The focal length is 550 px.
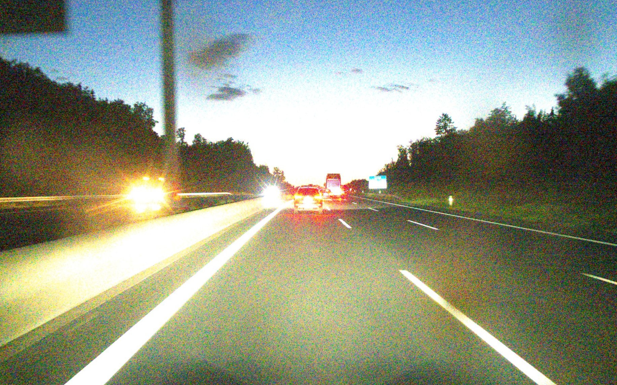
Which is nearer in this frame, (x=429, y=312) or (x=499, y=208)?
(x=429, y=312)

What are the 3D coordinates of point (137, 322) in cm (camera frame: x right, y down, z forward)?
(-195, 141, 627)

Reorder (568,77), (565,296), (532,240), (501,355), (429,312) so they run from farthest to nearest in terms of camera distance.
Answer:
(568,77), (532,240), (565,296), (429,312), (501,355)

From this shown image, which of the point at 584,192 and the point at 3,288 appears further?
the point at 584,192

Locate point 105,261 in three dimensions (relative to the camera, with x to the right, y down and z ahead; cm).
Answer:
(-309, 101, 839)

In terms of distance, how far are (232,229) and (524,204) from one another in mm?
21158

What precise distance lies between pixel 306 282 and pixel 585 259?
7.58 meters

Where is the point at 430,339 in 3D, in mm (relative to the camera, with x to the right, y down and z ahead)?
(1277, 1472, 5761)

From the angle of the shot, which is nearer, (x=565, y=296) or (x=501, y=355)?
(x=501, y=355)

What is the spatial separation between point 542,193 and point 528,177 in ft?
11.1

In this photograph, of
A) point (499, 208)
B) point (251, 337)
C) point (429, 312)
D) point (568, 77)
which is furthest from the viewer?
point (568, 77)

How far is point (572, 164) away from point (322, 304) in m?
34.7

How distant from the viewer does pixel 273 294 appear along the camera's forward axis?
8.01 metres

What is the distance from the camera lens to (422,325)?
20.8ft

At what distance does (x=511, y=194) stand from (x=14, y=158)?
4889cm

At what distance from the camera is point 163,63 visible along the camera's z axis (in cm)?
1670

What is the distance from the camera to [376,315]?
268 inches

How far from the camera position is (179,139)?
17351 millimetres

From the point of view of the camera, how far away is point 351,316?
671 centimetres

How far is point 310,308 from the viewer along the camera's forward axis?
23.4 feet

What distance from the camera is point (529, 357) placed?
5.17 metres

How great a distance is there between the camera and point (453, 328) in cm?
621

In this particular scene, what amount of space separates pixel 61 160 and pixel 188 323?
7097cm
